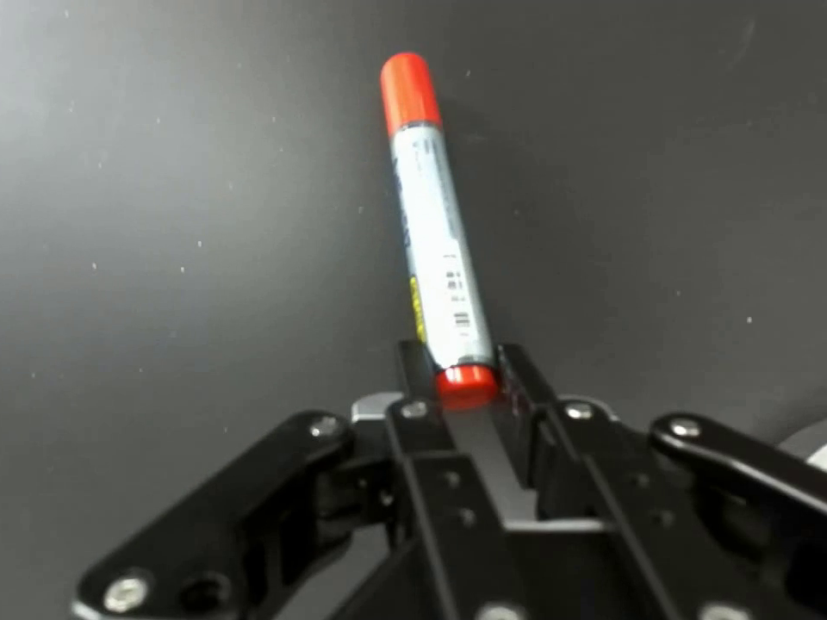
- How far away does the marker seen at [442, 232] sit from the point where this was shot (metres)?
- 0.177 metres
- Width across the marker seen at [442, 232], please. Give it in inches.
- 0.7 inches
